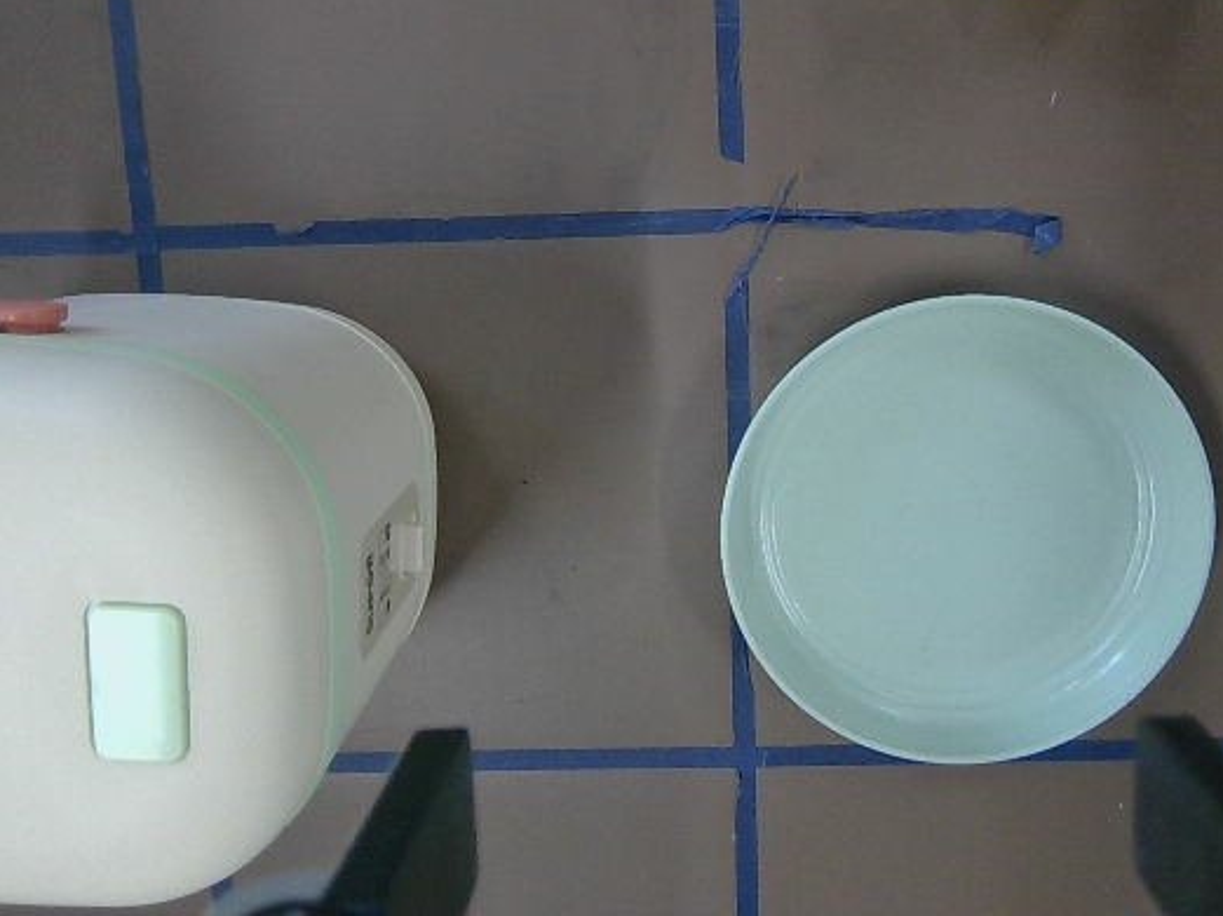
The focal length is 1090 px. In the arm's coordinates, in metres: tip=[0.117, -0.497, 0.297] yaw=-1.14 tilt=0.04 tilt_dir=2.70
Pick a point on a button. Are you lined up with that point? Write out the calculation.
Button: at (134, 640)
Going straight down, the gripper lands at: (770, 415)
Error right in the image ≈ -0.170 m
Error up in the image ≈ -0.029 m
Image right, in the arm's axes = (cos(yaw), sin(yaw)) = (cos(-1.14), sin(-1.14)) = (0.418, -0.909)
Image up, in the arm's axes = (-sin(yaw), cos(yaw)) = (0.909, 0.418)
Move = error right · image right + error up · image up = -0.170 · (0.418, -0.909) + (-0.029) · (0.909, 0.418) = (-0.097, 0.142) m
New position = tip + move = (0.117, -0.497) + (-0.097, 0.142) = (0.020, -0.355) m
Distance to move = √((-0.097)² + 0.142²) = 0.172 m
Lined up (within 0.02 m)? 0.172 ≥ 0.02, so no
